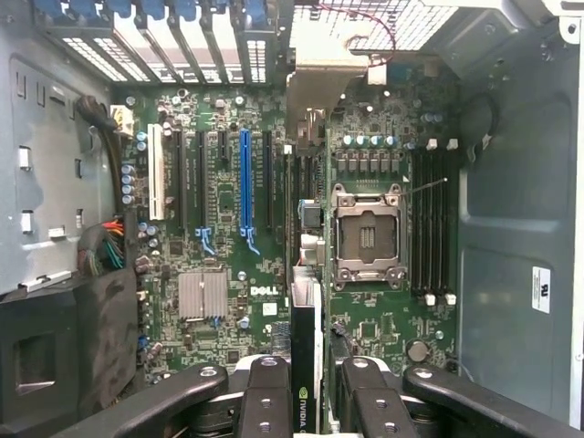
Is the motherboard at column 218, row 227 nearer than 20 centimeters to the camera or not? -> No
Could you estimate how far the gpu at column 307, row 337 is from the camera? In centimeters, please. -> The depth of the gpu at column 307, row 337 is 12.4 centimeters.
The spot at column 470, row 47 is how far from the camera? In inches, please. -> In camera coordinates, the spot at column 470, row 47 has a depth of 10.3 inches.
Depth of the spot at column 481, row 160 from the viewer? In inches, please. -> Measured from the camera, the spot at column 481, row 160 is 12.5 inches away.
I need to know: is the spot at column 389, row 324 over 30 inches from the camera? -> No
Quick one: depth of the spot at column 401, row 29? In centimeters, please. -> From the lens, the spot at column 401, row 29 is about 26.8 centimeters away.
